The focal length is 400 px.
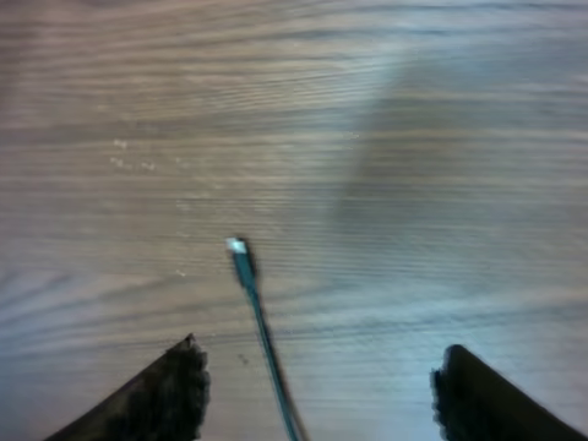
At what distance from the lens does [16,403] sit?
12.86 inches

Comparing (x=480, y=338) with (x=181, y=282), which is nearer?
(x=480, y=338)

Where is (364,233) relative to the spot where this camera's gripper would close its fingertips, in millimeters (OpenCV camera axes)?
(28, -28, 106)

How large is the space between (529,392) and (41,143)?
30.7 cm

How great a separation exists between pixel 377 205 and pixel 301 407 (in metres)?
0.138

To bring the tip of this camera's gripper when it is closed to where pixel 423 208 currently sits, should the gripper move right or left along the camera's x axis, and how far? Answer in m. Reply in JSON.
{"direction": "right", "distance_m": 0.055}

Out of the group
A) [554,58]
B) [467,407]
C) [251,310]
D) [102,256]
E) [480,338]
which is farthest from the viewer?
[102,256]

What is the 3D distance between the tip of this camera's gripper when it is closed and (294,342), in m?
0.143

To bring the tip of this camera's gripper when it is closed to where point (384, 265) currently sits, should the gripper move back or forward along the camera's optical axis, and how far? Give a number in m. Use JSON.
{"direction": "forward", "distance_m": 0.108}

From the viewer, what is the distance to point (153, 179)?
229mm

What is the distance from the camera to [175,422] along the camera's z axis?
0.080 m

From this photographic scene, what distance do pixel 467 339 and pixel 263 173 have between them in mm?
137

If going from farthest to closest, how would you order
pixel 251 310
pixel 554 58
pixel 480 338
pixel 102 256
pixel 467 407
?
pixel 102 256, pixel 251 310, pixel 480 338, pixel 554 58, pixel 467 407

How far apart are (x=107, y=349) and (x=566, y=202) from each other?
0.946ft

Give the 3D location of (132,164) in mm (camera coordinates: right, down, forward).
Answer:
(-89, -31, 230)

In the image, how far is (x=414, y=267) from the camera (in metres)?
0.198

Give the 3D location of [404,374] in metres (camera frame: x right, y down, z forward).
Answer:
(0.062, 0.086, 0.217)

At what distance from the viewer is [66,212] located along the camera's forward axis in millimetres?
255

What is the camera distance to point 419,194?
18.7 centimetres

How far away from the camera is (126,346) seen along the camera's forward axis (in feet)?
0.897

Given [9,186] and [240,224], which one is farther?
[9,186]

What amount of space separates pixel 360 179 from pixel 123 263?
0.157m

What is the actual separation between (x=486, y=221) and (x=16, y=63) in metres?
0.266

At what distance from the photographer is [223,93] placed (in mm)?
202

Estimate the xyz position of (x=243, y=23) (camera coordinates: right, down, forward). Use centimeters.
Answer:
(-2.4, -9.3, 18.9)

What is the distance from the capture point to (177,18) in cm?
19.8
